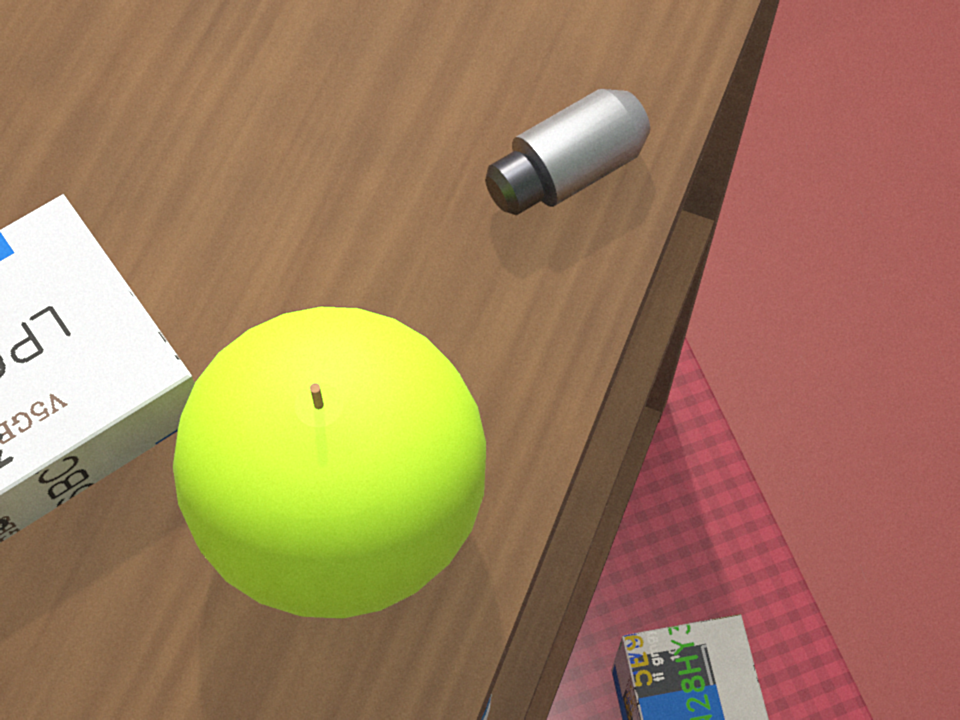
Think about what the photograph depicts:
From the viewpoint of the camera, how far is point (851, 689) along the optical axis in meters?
0.909

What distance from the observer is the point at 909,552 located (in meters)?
1.634

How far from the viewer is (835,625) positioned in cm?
160.1

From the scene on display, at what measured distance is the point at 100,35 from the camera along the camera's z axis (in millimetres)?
512

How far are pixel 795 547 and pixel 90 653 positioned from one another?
1293 mm

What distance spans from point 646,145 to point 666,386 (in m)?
0.448

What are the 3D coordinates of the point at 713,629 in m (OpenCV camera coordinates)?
(0.126, 0.146, 0.844)

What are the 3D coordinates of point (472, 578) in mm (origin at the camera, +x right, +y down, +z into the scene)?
(-2, 61, 434)

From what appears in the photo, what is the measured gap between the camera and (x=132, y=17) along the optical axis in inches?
20.26

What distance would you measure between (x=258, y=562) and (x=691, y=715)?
0.495 meters

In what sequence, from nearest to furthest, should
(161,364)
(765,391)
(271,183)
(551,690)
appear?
(161,364) < (271,183) < (551,690) < (765,391)

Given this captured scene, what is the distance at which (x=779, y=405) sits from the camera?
1.705m

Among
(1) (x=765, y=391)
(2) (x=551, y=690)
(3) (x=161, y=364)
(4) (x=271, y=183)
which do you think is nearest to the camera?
(3) (x=161, y=364)

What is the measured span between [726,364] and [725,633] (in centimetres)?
90.5

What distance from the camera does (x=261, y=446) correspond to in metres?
0.372

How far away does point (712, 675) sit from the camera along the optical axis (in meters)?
0.833

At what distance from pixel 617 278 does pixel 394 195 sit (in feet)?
0.244

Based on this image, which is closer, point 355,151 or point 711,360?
point 355,151

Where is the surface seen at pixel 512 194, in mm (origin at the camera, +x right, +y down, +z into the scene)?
(10, -49, 466)

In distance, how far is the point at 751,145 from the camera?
184.7 cm

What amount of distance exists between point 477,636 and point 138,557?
0.319 feet

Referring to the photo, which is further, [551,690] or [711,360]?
[711,360]
